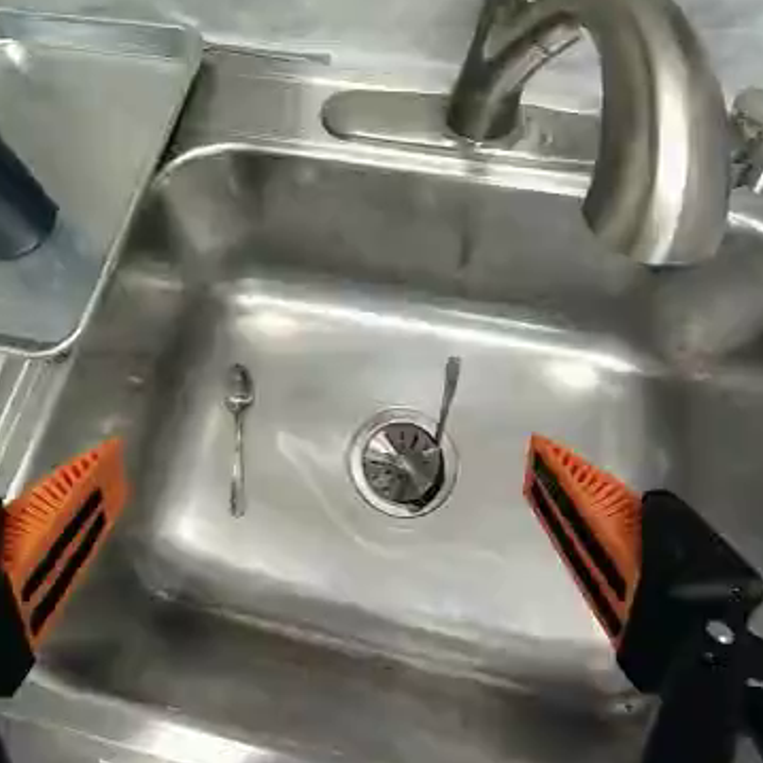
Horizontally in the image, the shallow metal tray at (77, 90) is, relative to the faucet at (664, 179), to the left.
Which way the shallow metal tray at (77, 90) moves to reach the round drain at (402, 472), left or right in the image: right.
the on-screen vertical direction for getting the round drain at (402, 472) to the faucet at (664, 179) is up
